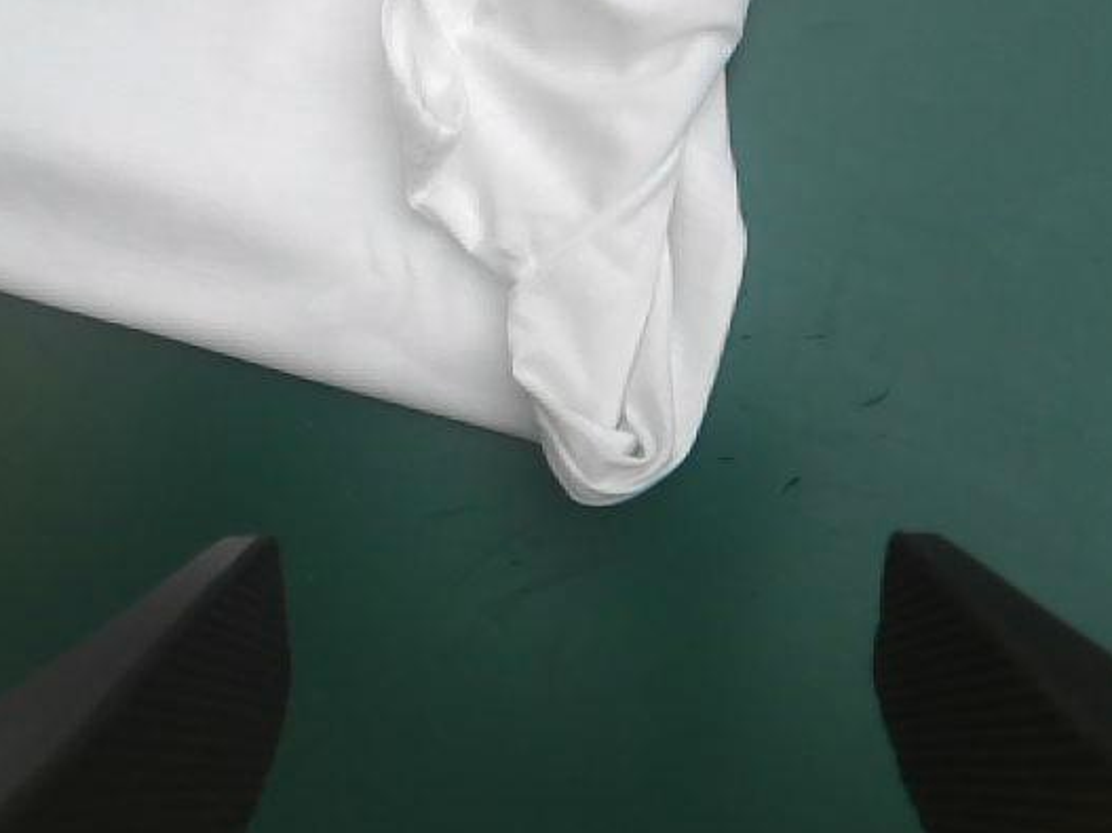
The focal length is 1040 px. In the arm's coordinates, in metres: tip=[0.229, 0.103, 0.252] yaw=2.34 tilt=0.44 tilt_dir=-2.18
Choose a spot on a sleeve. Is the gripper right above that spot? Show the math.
Sleeve: pixel (562, 13)
Where the gripper would land: (616, 503)
Gap right in the image: about -0.015 m
Gap up in the image: about 0.126 m
Image right, in the arm's axes = (cos(yaw), sin(yaw)) = (cos(2.34), sin(2.34)) = (-0.696, 0.718)
Image up, in the arm's axes = (-sin(yaw), cos(yaw)) = (-0.718, -0.696)
Move = gap right * image right + gap up * image up = -0.015 * (-0.696, 0.718) + 0.126 * (-0.718, -0.696) = (-0.080, -0.098) m
Goal = tip + move = (0.229, 0.103) + (-0.080, -0.098) = (0.149, 0.005) m
Length of the move = sqrt((-0.080)^2 + (-0.098)^2) = 0.127 m
Lined up (within 0.02 m)? 0.127 >= 0.02, so no
